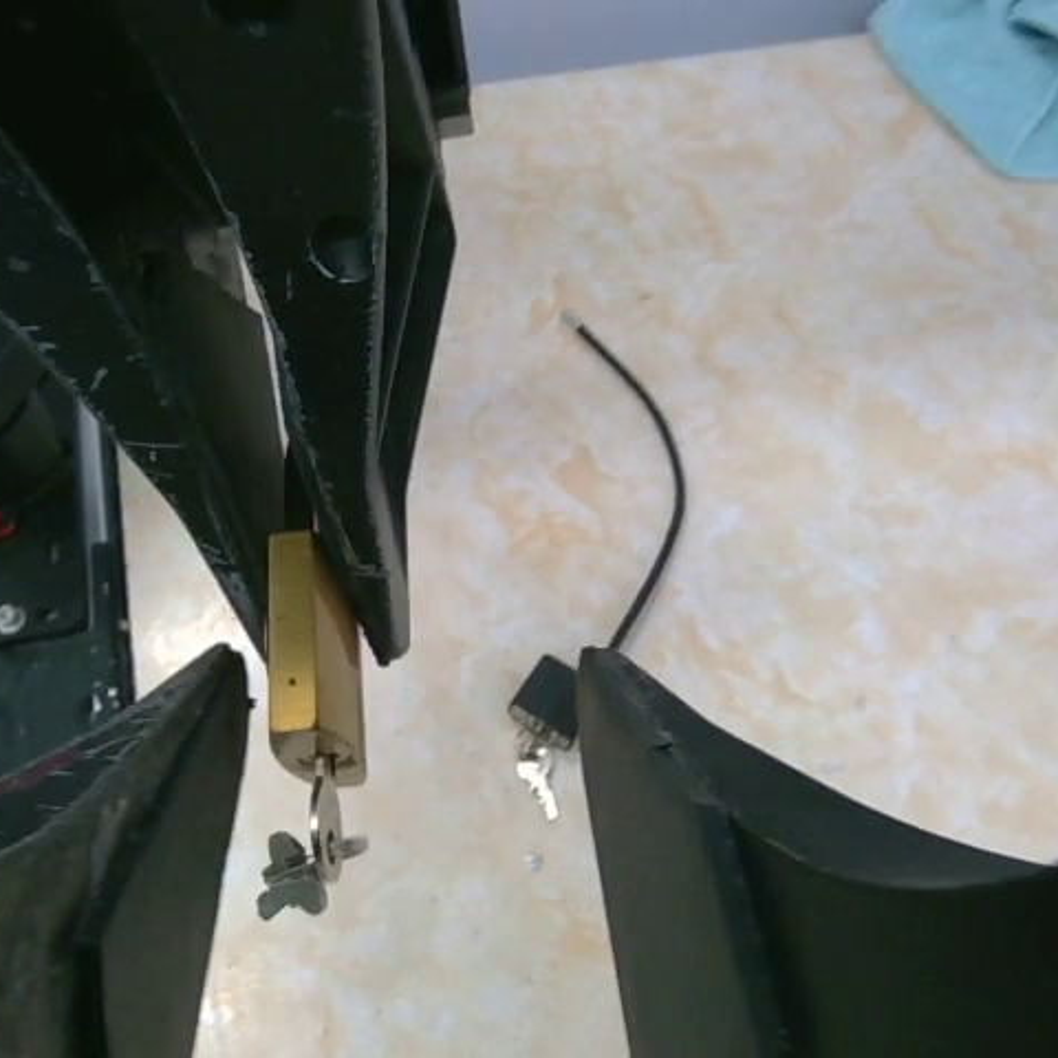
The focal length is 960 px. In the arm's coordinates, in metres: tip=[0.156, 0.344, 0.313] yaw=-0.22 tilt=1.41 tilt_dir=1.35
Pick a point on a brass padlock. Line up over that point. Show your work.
Brass padlock: at (316, 695)
Going straight down, the gripper lands at: (401, 946)
Error right in the picture ≈ -0.014 m
Error up in the picture ≈ -0.009 m, ignoring height (the point only appears above the landing spot because of the viewpoint)
Picture right, in the arm's axes = (cos(yaw), sin(yaw)) = (cos(-0.22), sin(-0.22)) = (0.976, -0.218)
Picture up, in the arm's axes = (-sin(yaw), cos(yaw)) = (0.218, 0.976)
Move = error right × picture right + error up × picture up = -0.014 × (0.976, -0.218) + (-0.009) × (0.218, 0.976) = (-0.016, -0.006) m
Target = tip + move = (0.156, 0.344) + (-0.016, -0.006) = (0.140, 0.338) m
Distance to move = √((-0.016)² + (-0.006)²) = 0.017 m
Lined up already (within 0.02 m)? 0.017 < 0.02, so yes
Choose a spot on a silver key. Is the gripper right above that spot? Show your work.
Silver key: at (536, 759)
Going straight down, the gripper lands at: (401, 946)
Error right in the picture ≈ 0.060 m
Error up in the picture ≈ 0.080 m
Picture right, in the arm's axes = (cos(yaw), sin(yaw)) = (cos(-0.22), sin(-0.22)) = (0.976, -0.218)
Picture up, in the arm's axes = (-sin(yaw), cos(yaw)) = (0.218, 0.976)
Move = error right × picture right + error up × picture up = 0.060 × (0.976, -0.218) + 0.080 × (0.218, 0.976) = (0.076, 0.065) m
Target = tip + move = (0.156, 0.344) + (0.076, 0.065) = (0.232, 0.409) m
Distance to move = √(0.076² + 0.065²) = 0.100 m
Lined up (within 0.02 m)? 0.100 ≥ 0.02, so no
